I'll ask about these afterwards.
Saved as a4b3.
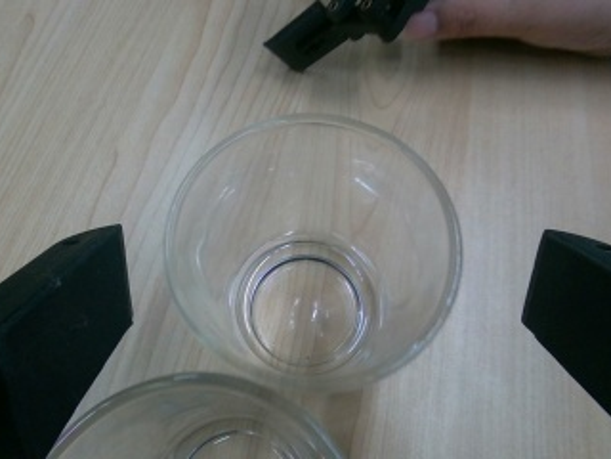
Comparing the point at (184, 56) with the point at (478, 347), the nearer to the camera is the point at (478, 347).
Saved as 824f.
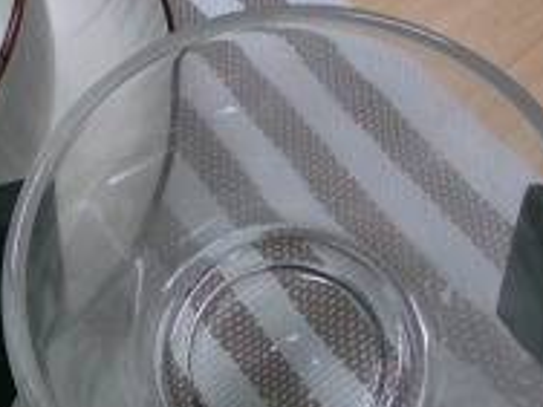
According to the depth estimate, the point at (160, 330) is 14 centimetres from the camera.
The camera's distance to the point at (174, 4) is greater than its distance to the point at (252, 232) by 5 centimetres.
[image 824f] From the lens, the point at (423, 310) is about 13 centimetres away.
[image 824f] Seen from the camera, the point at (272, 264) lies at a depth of 15 centimetres.
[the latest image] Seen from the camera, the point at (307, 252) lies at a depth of 15 centimetres.
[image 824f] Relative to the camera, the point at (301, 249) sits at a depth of 15 centimetres.
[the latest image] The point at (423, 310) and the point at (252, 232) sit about 4 centimetres from each other.
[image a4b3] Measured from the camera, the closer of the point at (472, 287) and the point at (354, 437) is the point at (354, 437).
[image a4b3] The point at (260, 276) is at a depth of 19 centimetres.
